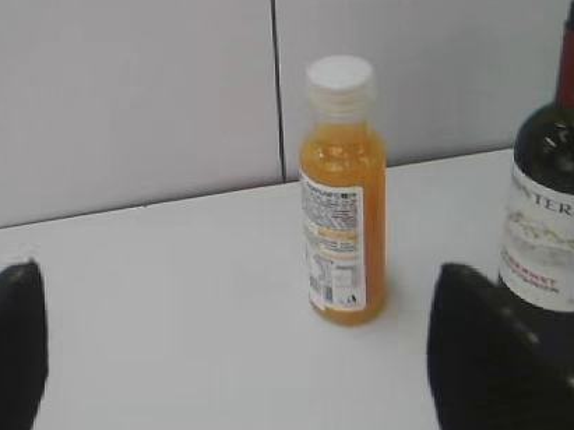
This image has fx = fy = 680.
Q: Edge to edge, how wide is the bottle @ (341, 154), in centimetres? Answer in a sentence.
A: Side to side, the width of the bottle @ (341, 154) is about 5.0 centimetres.
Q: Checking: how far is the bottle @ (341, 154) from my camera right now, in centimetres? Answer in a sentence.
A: The bottle @ (341, 154) appears at a camera distance of 40.2 centimetres.
